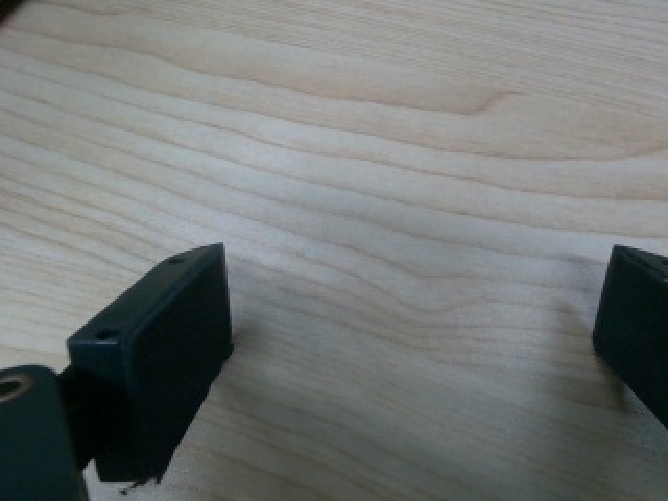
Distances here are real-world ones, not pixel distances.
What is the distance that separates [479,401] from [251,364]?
4.9cm

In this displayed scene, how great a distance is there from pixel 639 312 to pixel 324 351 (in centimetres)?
6.1

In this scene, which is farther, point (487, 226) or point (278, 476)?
point (487, 226)

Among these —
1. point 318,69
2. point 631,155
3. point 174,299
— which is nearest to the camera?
point 174,299

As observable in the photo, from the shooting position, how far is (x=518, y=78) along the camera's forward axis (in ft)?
0.439

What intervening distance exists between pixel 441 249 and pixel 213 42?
10.3cm

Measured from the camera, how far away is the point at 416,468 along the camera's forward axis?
8.7cm

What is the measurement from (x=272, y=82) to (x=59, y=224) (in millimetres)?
71

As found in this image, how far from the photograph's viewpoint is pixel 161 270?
0.079 m

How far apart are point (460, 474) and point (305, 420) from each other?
3.2cm

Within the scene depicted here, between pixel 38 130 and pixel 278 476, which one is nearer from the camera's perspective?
pixel 278 476

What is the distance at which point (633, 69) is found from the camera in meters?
0.132

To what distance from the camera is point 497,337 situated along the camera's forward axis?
98 mm

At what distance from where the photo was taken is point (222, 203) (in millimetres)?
120

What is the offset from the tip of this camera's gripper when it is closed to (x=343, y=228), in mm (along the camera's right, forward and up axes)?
(-15, 2, 12)

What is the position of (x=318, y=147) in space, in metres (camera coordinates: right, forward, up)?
(-0.004, 0.127, 0.029)

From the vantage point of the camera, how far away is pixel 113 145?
0.133 m

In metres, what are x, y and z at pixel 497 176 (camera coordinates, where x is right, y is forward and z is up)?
(0.044, 0.118, 0.020)

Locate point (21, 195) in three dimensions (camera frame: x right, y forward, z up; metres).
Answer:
(-0.083, 0.127, 0.015)

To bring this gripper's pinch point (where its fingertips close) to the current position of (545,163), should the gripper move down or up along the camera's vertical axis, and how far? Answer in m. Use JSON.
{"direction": "up", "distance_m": 0.030}

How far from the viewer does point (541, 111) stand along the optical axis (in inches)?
5.00

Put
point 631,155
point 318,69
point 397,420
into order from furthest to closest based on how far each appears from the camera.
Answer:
point 318,69, point 631,155, point 397,420

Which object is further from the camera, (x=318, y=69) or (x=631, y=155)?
(x=318, y=69)

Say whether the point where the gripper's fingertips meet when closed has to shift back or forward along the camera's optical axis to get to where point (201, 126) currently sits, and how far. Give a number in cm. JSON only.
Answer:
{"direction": "forward", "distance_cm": 2.2}

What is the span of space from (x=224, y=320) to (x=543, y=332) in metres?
0.068

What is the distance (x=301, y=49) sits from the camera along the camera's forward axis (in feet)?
0.481

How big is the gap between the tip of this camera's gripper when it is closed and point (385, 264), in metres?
0.006
